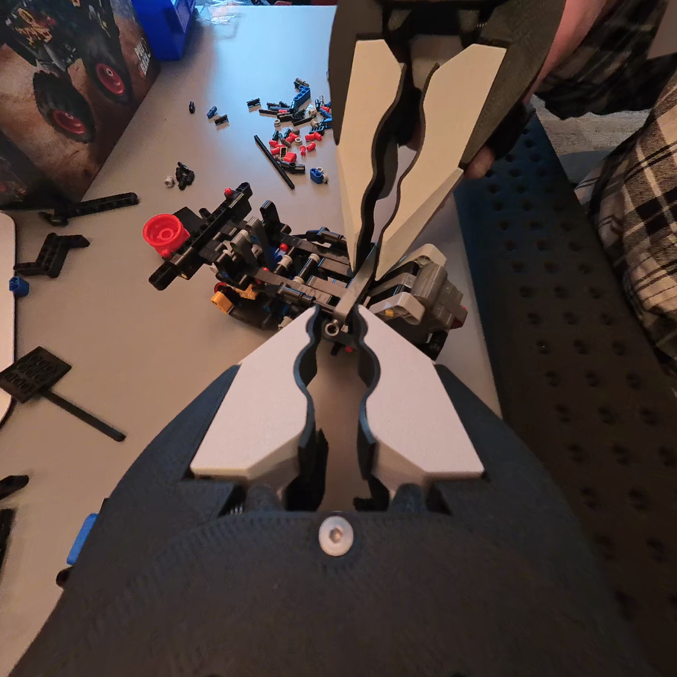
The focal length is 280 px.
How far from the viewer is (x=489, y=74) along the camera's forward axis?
112mm

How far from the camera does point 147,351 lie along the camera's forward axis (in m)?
0.208

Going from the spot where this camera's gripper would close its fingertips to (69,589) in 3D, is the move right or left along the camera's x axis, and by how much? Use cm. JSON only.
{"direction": "left", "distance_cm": 4.4}

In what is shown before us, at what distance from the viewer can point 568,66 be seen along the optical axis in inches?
7.11

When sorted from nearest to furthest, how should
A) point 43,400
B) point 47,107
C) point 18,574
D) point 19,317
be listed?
1. point 18,574
2. point 43,400
3. point 19,317
4. point 47,107

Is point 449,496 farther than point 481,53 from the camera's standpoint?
No

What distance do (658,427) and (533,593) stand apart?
195 millimetres

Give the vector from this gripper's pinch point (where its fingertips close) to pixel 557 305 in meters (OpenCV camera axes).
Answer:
(0.153, -0.007, 0.047)

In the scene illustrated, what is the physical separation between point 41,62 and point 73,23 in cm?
6.5

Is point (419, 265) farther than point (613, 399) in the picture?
No

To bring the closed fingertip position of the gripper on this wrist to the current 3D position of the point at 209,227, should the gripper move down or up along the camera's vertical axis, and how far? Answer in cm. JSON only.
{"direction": "up", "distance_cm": 5.7}

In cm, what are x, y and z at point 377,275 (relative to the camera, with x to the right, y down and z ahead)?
(2.1, -3.4, 15.6)

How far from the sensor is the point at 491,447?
0.224 ft

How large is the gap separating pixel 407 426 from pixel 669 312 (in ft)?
0.686

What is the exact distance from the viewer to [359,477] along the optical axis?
0.172m

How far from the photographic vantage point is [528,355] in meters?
0.185

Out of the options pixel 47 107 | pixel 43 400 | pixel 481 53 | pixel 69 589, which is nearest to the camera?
pixel 69 589

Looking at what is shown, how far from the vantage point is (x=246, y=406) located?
0.079m

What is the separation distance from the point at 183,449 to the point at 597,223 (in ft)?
1.054

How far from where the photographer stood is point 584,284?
0.674 ft

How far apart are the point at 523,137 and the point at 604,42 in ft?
0.344

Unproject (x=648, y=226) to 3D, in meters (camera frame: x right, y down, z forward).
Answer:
(0.198, -0.072, 0.182)

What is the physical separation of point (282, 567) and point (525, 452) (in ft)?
0.191

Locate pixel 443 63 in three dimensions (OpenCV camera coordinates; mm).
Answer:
(48, -125, 130)

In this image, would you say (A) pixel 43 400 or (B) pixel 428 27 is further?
(A) pixel 43 400

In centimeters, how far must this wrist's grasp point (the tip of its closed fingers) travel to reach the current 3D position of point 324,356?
6.2

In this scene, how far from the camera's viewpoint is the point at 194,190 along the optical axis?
28.1cm
